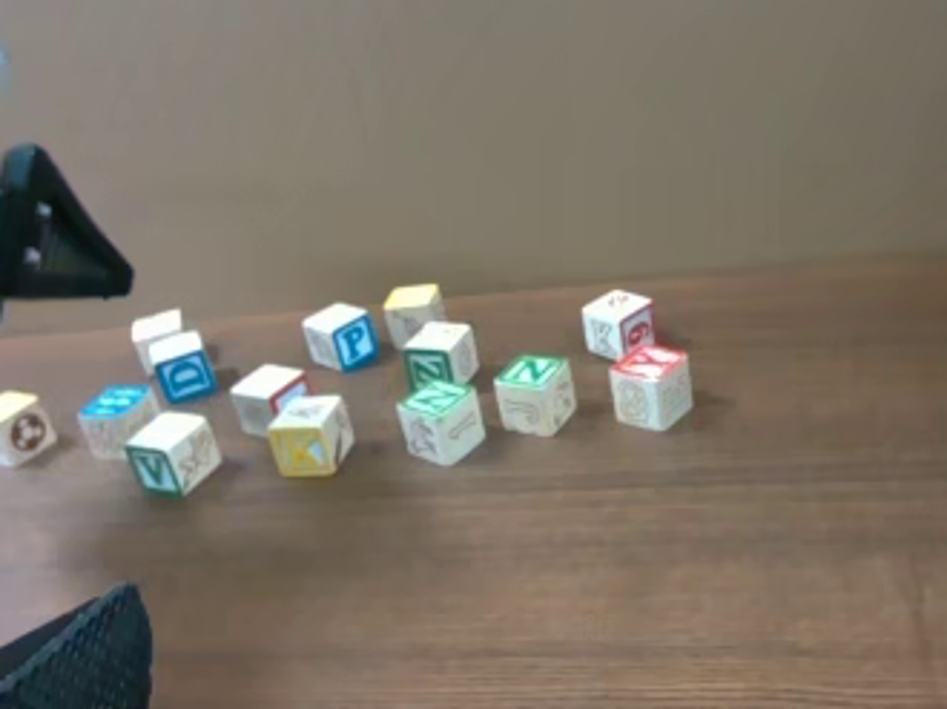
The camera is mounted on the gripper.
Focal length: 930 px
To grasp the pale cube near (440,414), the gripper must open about 3.8cm.
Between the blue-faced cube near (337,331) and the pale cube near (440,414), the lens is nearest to the pale cube.
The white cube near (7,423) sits 51.7cm from the camera.
